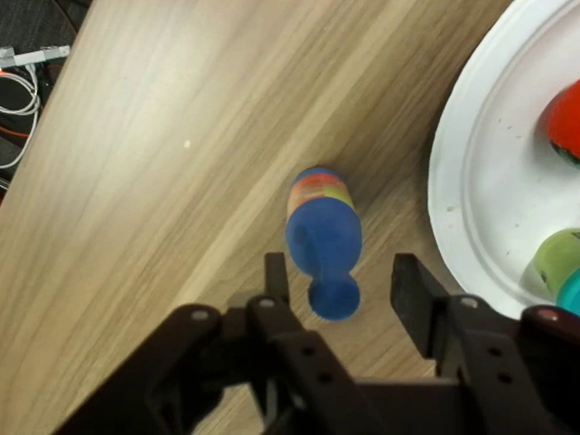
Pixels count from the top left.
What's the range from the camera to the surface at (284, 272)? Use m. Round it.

The distance between the lens and the surface at (284, 272) is 0.15 m.

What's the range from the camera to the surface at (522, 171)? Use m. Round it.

The distance between the lens and the surface at (522, 171) is 0.24 m.

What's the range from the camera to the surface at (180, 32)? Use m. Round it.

The distance between the lens and the surface at (180, 32) is 0.22 m.

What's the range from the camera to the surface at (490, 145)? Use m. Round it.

The distance between the lens and the surface at (490, 145) is 0.24 m.

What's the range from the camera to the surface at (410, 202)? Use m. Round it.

The distance between the lens and the surface at (410, 202) is 0.25 m.

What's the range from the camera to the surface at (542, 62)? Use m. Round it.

The distance between the lens and the surface at (542, 62) is 0.22 m.

